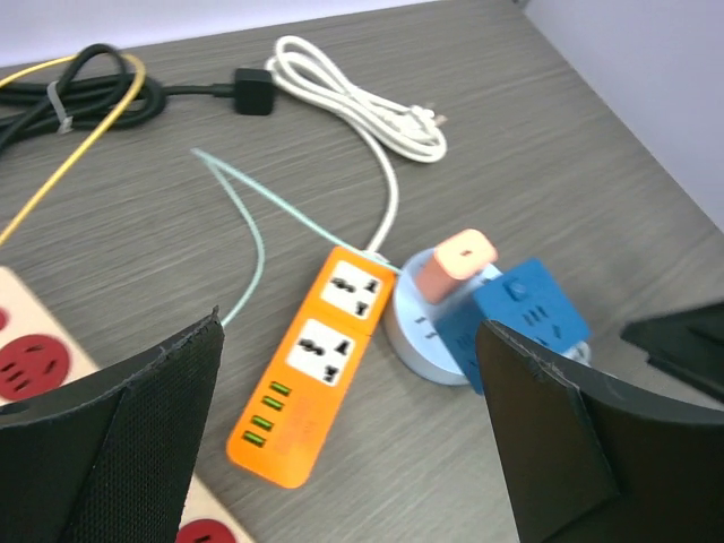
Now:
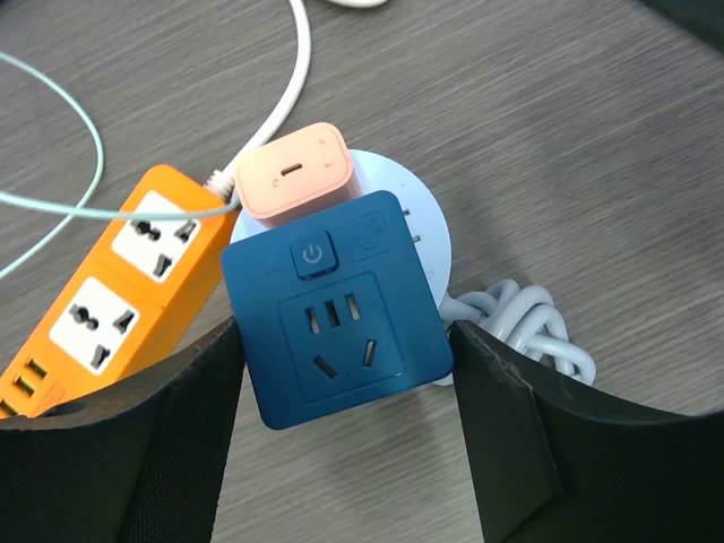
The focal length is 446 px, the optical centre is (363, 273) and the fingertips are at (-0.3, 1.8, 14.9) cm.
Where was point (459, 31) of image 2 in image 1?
[472, 181]
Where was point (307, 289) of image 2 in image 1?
[520, 305]
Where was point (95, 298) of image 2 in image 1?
[317, 332]
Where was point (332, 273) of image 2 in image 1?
[528, 297]
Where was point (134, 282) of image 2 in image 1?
[344, 320]
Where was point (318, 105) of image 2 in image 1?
[406, 215]
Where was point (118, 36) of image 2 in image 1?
[251, 159]
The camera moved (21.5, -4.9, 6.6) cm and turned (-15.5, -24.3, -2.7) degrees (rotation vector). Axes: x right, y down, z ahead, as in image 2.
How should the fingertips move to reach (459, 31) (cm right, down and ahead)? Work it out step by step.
Same point in image 1: (472, 181)
Lens distortion: small
Corrected for the turn = (472, 181) rotated by (15.5, 24.3, 2.7) degrees = (753, 12)
Shift in x = 753 - 459 = 294 px
Pixels from centre = 753 - 363 = 390 px
Depth = (focal length * move right - pixels from centre * move ahead) / shift = (446 * 21.5 - 390 * 6.6) / 294 = (9589 - 2574) / 294 = 7015 / 294 = 23.9 cm
Right of the camera: about 5.3 cm
Down from the camera: about -13.2 cm
From the fingertips = (right, down, depth) - fingertips = (5.3, -13.2, 23.9) - (-0.3, 1.8, 14.9) = (5.6, -15.0, 9.0) cm
Would closing now pinch that exact spot? no
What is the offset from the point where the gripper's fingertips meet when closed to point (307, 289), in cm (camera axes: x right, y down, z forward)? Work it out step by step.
Same point in image 1: (520, 305)
Lens distortion: small
Corrected for the turn = (520, 305) rotated by (15.5, 24.3, 2.7) degrees = (797, 188)
Shift in x = 797 - 307 = 490 px
Pixels from centre = 797 - 363 = 434 px
Depth = (focal length * move right - pixels from centre * move ahead) / shift = (446 * 21.5 - 434 * 6.6) / 490 = (9589 - 2864.4) / 490 = 6724.6 / 490 = 13.7 cm
Right of the camera = (x - centre x) * depth / focal length = (307 - 363) * 13.7 / 446 = -1.7 cm
Down from the camera = (y - centre y) * depth / focal length = (289 - 273) * 13.7 / 446 = 0.5 cm
From the fingertips = (right, down, depth) - fingertips = (-1.7, 0.5, 13.7) - (-0.3, 1.8, 14.9) = (-1.4, -1.3, -1.2) cm
Would closing now pinch that exact spot? maybe
